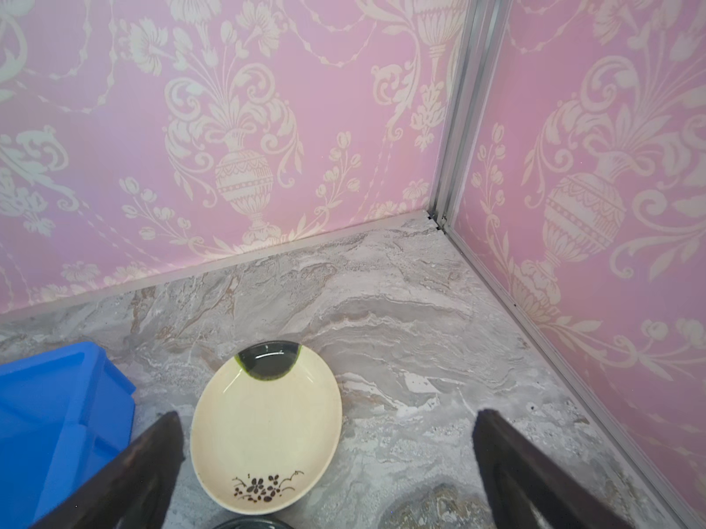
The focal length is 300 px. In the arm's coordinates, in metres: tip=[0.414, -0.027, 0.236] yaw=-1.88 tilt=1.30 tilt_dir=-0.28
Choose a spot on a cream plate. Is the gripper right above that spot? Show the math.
Cream plate: pixel (267, 421)
Going straight down, the gripper lands: below the image
Error right in the image ≈ -0.082 m
Error up in the image ≈ 0.087 m
Image right, in the arm's axes = (cos(yaw), sin(yaw)) = (cos(-1.88), sin(-1.88)) = (-0.304, -0.953)
Image up, in the arm's axes = (-sin(yaw), cos(yaw)) = (0.953, -0.304)
Move = error right · image right + error up · image up = -0.082 · (-0.304, -0.953) + 0.087 · (0.953, -0.304) = (0.108, 0.052) m
New position = tip + move = (0.414, -0.027) + (0.108, 0.052) = (0.522, 0.025) m
Length of the move = √(0.108² + 0.052²) = 0.120 m
Lined up (within 0.02 m)? 0.120 ≥ 0.02, so no
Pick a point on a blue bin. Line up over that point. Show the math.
Blue bin: pixel (11, 432)
Going straight down, the gripper lands: below the image
Error right in the image ≈ -0.348 m
Error up in the image ≈ 0.077 m
Image right, in the arm's axes = (cos(yaw), sin(yaw)) = (cos(-1.88), sin(-1.88)) = (-0.304, -0.953)
Image up, in the arm's axes = (-sin(yaw), cos(yaw)) = (0.953, -0.304)
Move = error right · image right + error up · image up = -0.348 · (-0.304, -0.953) + 0.077 · (0.953, -0.304) = (0.179, 0.308) m
New position = tip + move = (0.414, -0.027) + (0.179, 0.308) = (0.593, 0.281) m
Length of the move = √(0.179² + 0.308²) = 0.356 m
Lined up before the move (within 0.02 m)? 0.356 ≥ 0.02, so no
